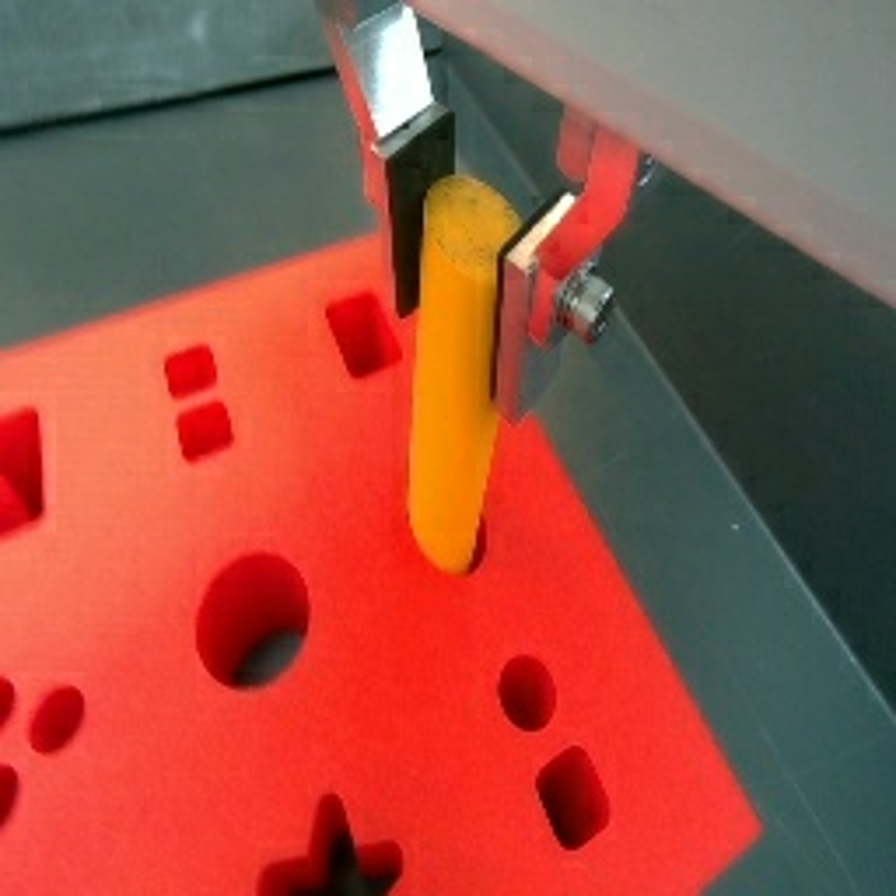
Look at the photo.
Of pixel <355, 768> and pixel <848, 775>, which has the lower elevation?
pixel <848, 775>
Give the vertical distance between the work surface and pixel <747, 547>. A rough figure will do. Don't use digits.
zero millimetres
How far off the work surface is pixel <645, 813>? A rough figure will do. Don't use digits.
fifty millimetres
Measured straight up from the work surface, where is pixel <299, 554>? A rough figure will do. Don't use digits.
fifty-one millimetres
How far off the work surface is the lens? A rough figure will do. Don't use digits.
two hundred eighteen millimetres
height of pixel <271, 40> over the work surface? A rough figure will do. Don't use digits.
eighteen millimetres
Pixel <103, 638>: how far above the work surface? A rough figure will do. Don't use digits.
fifty-two millimetres
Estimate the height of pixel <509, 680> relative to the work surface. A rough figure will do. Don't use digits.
forty millimetres
